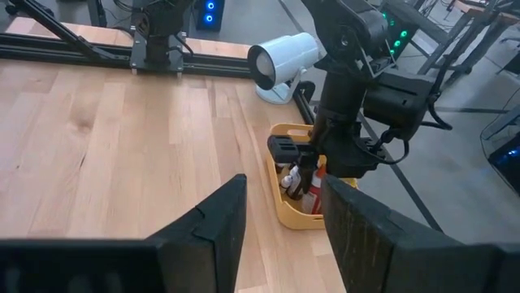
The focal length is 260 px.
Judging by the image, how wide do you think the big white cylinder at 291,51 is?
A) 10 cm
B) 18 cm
A
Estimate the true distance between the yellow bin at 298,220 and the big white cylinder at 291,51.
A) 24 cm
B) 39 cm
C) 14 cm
B
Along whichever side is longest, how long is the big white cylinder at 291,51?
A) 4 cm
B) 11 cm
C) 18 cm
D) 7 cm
C
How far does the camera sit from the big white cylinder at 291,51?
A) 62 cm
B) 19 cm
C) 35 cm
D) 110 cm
A
